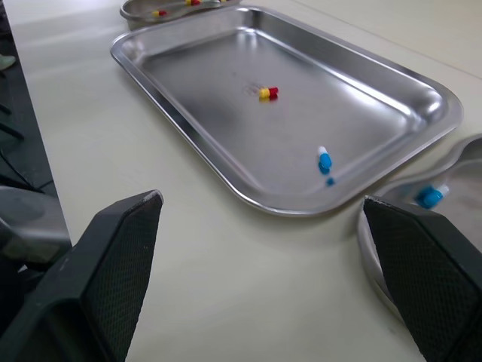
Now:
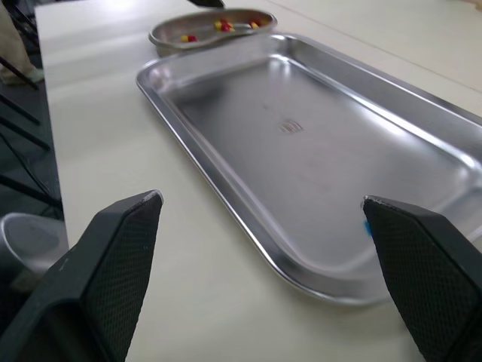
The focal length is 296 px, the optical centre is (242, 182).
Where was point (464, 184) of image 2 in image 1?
[403, 129]
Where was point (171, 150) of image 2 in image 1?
[148, 114]
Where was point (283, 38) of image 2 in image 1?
[249, 10]
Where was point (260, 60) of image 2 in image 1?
[229, 32]
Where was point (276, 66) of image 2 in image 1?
[244, 38]
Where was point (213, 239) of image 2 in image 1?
[189, 183]
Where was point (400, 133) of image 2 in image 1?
[353, 91]
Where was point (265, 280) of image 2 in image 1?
[234, 210]
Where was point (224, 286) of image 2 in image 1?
[199, 217]
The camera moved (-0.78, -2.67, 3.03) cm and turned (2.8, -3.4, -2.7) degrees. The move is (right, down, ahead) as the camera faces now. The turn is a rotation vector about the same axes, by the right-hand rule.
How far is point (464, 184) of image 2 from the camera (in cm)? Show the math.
In image 1: (403, 129)
Lens distortion: small
With the camera's turn undone = (403, 129) rotated by (-2.8, 3.4, 2.7) degrees = (427, 150)
Parallax in x = 427 - 464 = -37 px
Pixels from centre = 427 - 242 = 185 px
Depth = (focal length * move right - pixels from centre * move ahead) / parallax = (296 * (-0.78) - 185 * 3.03) / (-37) = (-230.88 - 560.55) / (-37) = -791.43 / (-37) = 21.4 cm
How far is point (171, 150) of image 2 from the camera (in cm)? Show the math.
In image 1: (148, 114)
Lens distortion: small
With the camera's turn undone = (148, 114) rotated by (-2.8, 3.4, 2.7) degrees = (171, 126)
Parallax in y = 126 - 150 = -24 px
Pixels from centre = 126 - 182 = -56 px
Depth = (focal length * move down - pixels from centre * move ahead) / parallax = (296 * (-2.67) - (-56) * 3.03) / (-24) = (-790.32 - (-169.68)) / (-24) = -620.64 / (-24) = 25.9 cm
